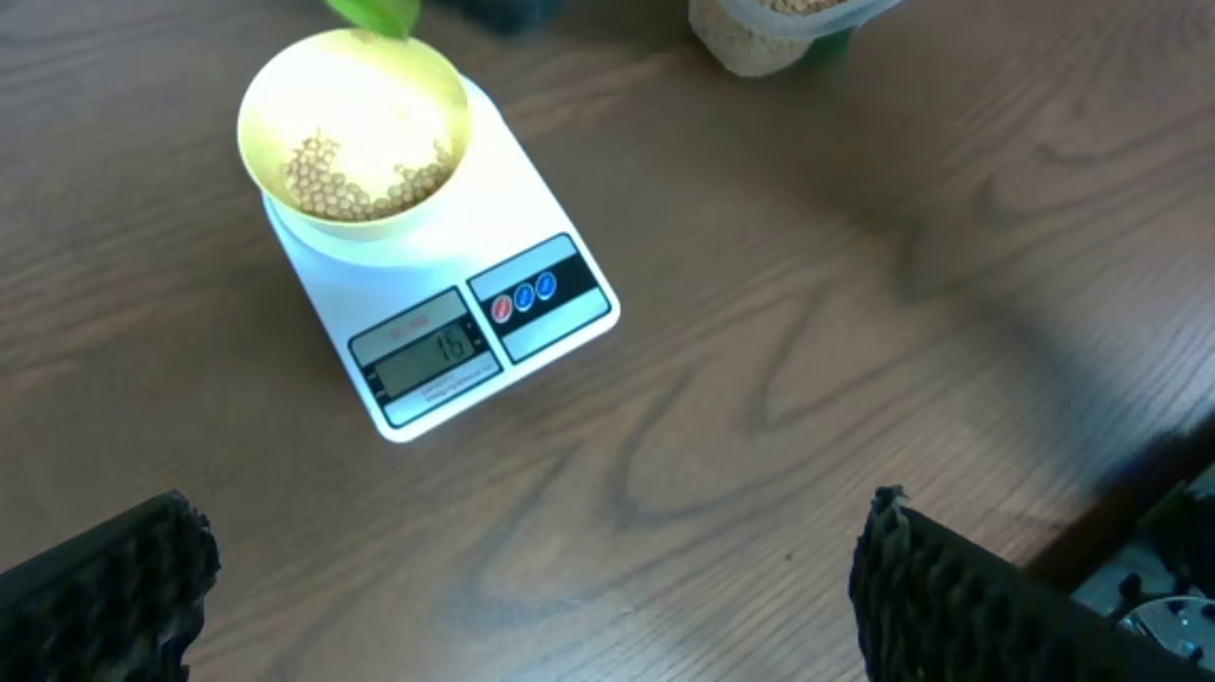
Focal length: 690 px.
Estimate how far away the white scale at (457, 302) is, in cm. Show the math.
Actual size ≈ 14.9 cm
Edge pixels: (325, 325), (553, 199)
Apparent size = √((553 − 325)² + (325 − 199)²) = 260 px
Depth = focal length × actual size ÷ apparent size = 690 × 14.9 ÷ 260 = 39.5 cm
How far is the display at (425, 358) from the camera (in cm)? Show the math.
Actual size ≈ 5.2 cm
Edge pixels: (380, 382), (467, 337)
Apparent size = √((467 − 380)² + (382 − 337)²) = 98 px
Depth = focal length × actual size ÷ apparent size = 690 × 5.2 ÷ 98 = 36.6 cm
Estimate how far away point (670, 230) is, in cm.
43.8
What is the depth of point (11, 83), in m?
0.432
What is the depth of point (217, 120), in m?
0.436
